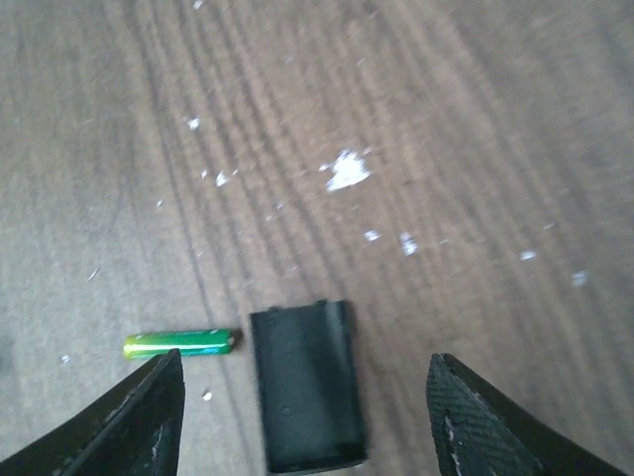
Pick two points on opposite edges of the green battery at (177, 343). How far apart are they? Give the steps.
Physical size ~ 4.5 cm
Edges: (123, 347), (234, 340)
Apparent size = sqrt((234 - 123)**2 + (347 - 340)**2) = 111 px
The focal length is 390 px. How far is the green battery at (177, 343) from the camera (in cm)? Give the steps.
Depth = focal length * physical size / apparent size = 390 * 4.5 / 111 = 15.8 cm
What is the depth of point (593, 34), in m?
0.192
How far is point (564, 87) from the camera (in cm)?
18.6
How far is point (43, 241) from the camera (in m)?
0.176
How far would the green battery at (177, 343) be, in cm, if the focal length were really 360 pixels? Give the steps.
Depth = focal length * physical size / apparent size = 360 * 4.5 / 111 = 14.6 cm
